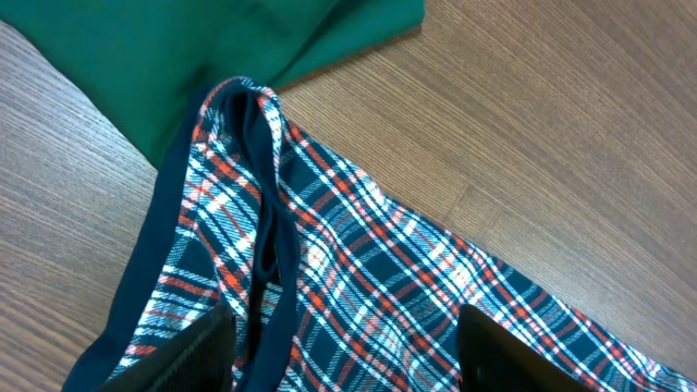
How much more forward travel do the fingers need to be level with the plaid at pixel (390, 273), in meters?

0.138 m

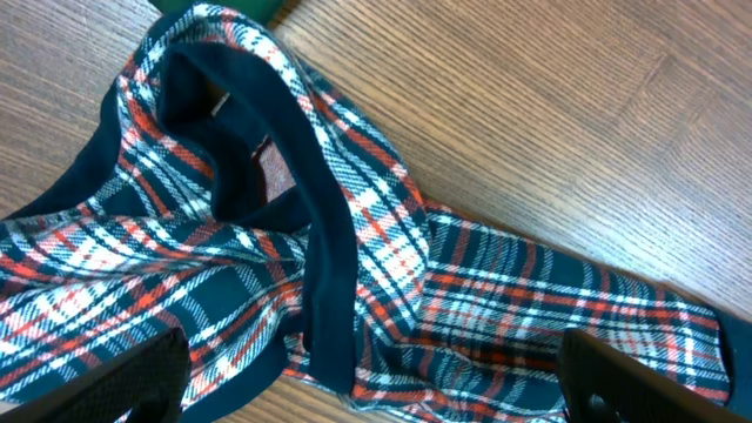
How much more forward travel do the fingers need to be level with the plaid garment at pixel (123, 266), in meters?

0.058 m

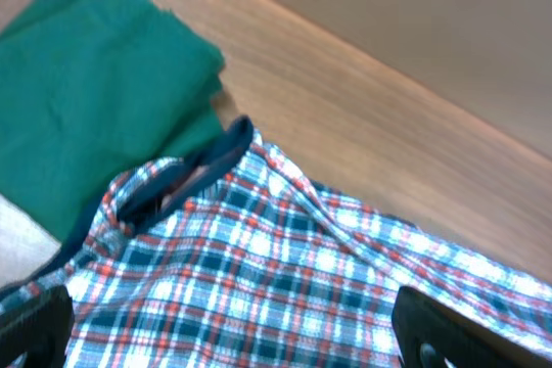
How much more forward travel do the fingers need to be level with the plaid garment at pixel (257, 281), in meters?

0.203 m

